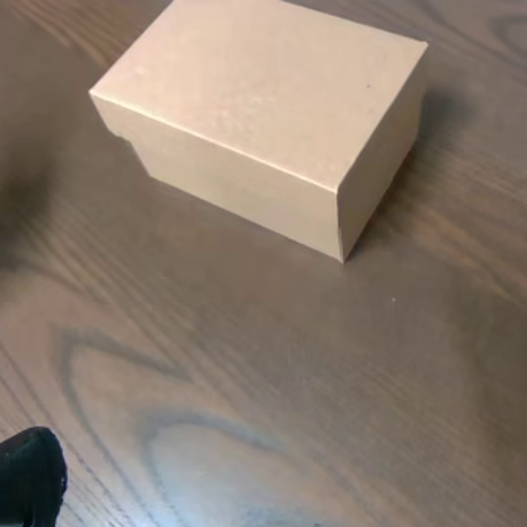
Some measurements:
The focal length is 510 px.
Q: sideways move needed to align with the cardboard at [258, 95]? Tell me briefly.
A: Something like 3.4cm to the left.
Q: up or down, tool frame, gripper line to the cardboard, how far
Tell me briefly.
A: Looks like 4.3cm up.
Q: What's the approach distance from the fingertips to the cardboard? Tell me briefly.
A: Approximately 28.1cm.
